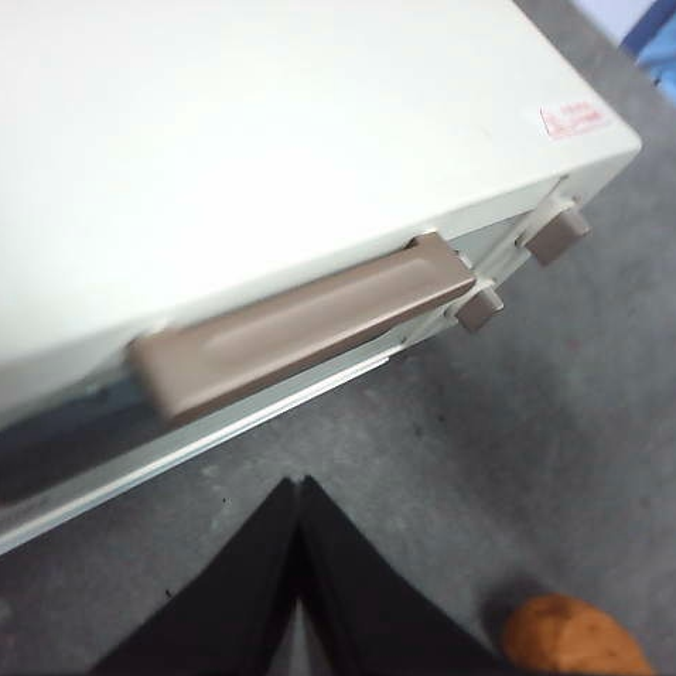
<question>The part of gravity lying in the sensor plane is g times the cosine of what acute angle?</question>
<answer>52°</answer>
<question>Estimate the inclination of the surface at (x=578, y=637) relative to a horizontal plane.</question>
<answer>32°</answer>
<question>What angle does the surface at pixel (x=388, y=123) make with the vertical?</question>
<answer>89°</answer>
